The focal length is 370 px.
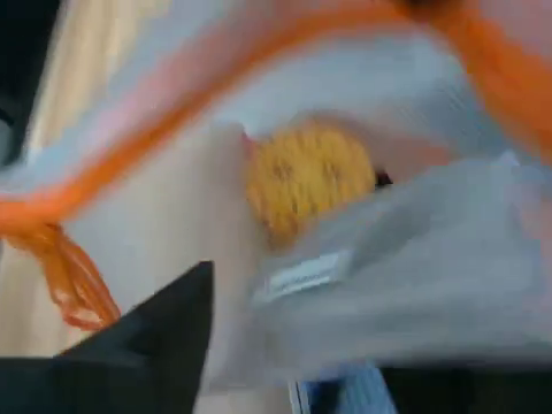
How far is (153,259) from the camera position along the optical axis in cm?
21.4

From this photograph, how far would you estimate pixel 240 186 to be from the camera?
0.229 metres

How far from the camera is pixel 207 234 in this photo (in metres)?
0.217

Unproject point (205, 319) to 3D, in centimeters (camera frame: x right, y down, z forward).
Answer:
(-1.7, 2.7, 8.8)

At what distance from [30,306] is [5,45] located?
10.58 inches

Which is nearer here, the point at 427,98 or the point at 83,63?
the point at 427,98

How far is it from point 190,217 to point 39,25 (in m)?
0.273

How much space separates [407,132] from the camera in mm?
193

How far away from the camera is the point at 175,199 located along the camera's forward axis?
23.0 cm

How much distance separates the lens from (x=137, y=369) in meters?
0.051

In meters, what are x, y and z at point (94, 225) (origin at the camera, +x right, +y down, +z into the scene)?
(-0.116, 0.012, 0.229)

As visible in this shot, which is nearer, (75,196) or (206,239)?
(75,196)

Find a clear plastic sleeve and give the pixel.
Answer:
(396, 289)

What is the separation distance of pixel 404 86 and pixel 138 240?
0.174 metres

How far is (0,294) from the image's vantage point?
21.6 centimetres

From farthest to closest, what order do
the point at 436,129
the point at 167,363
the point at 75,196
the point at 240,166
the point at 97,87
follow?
the point at 97,87
the point at 240,166
the point at 436,129
the point at 75,196
the point at 167,363

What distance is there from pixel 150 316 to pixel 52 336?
0.576ft

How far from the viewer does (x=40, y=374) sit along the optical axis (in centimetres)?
3.3
